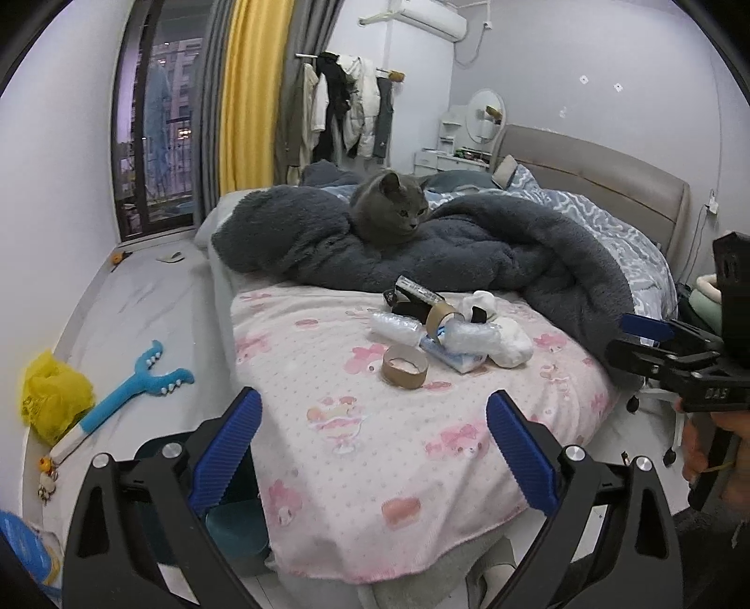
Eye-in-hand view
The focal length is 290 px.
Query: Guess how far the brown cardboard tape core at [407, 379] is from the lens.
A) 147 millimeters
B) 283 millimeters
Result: B
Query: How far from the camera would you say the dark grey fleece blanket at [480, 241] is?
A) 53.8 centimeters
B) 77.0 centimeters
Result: A
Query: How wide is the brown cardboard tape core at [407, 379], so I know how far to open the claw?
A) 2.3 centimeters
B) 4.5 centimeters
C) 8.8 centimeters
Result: B
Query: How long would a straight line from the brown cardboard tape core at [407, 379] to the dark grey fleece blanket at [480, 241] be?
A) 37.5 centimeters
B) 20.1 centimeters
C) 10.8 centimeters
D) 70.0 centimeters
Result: A
